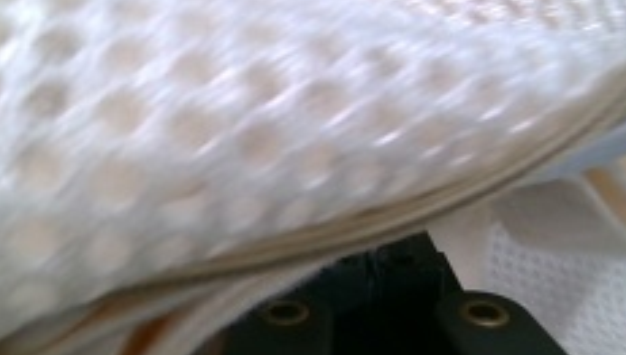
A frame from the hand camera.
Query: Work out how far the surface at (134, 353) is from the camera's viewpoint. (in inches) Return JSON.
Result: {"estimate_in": 2.8}
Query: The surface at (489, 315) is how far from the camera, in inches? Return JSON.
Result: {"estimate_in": 3.0}
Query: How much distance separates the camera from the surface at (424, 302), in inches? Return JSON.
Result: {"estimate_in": 3.2}
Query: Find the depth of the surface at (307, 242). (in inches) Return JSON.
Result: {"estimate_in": 2.5}
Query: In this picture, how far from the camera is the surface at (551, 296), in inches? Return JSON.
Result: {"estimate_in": 5.7}
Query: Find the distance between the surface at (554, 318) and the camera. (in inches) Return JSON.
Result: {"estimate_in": 5.7}
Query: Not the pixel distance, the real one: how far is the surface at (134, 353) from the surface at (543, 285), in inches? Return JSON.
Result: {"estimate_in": 4.2}
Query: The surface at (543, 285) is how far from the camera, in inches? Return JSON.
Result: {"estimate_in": 5.7}
